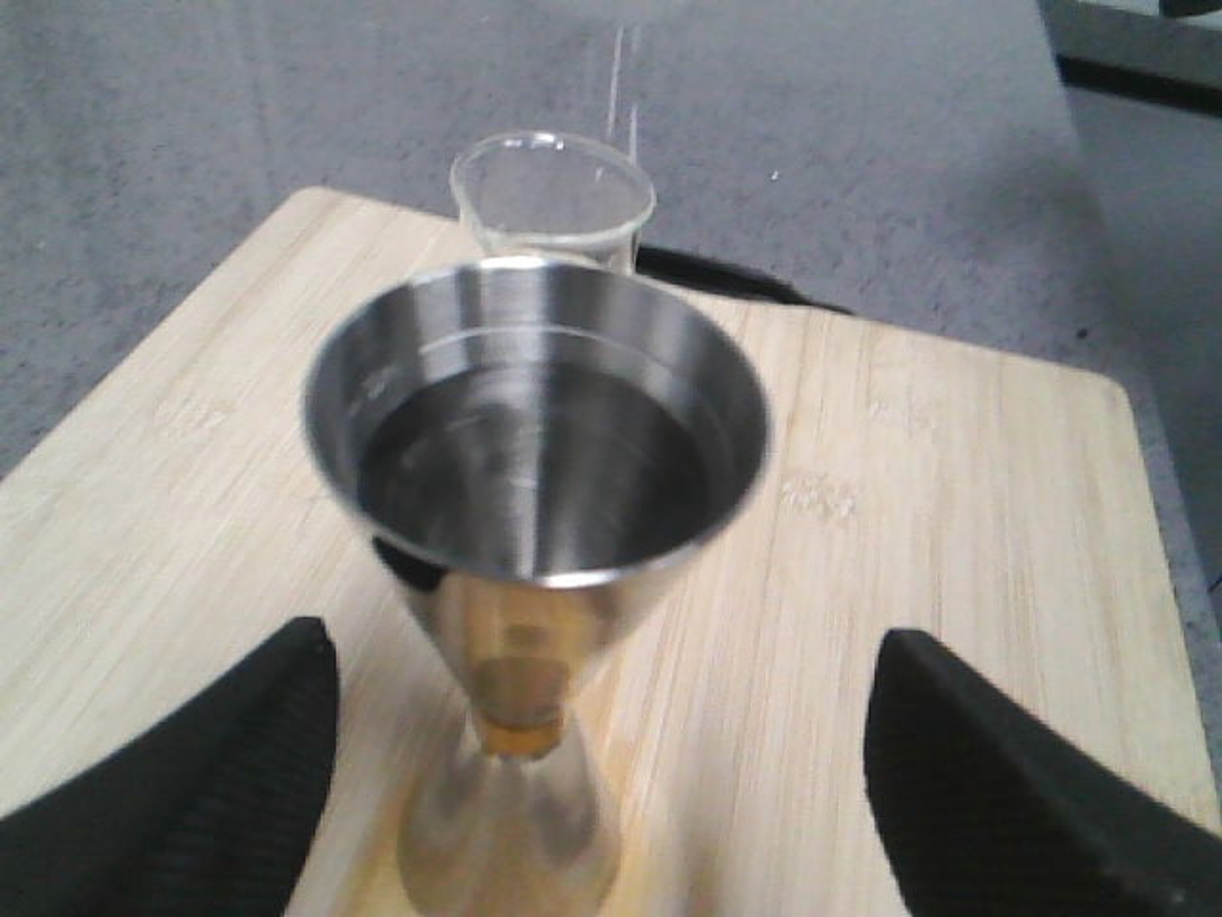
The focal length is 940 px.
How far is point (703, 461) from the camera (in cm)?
10.5
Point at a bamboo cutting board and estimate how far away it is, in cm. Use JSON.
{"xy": [951, 491], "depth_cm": 25.4}
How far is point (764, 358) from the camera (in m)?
0.286
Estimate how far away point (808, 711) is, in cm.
20.2
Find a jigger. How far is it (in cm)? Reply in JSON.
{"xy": [537, 430], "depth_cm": 11.4}
